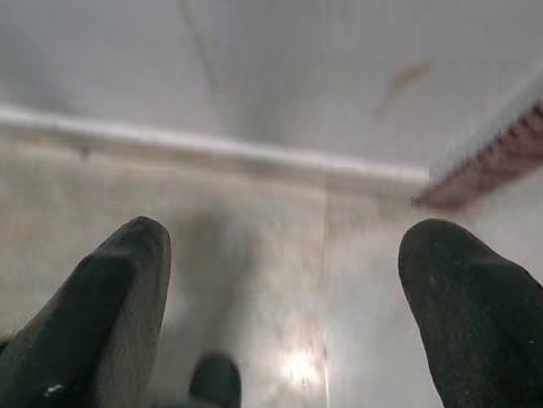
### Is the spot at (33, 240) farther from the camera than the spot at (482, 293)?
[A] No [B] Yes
[B] Yes

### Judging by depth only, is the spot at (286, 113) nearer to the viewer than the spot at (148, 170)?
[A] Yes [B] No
[A] Yes

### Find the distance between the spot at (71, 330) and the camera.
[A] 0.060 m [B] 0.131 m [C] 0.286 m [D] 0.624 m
[A] 0.060 m

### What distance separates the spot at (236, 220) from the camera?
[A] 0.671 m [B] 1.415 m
[A] 0.671 m

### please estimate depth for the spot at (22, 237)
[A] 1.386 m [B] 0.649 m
[B] 0.649 m

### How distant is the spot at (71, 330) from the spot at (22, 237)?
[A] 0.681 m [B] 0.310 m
[A] 0.681 m

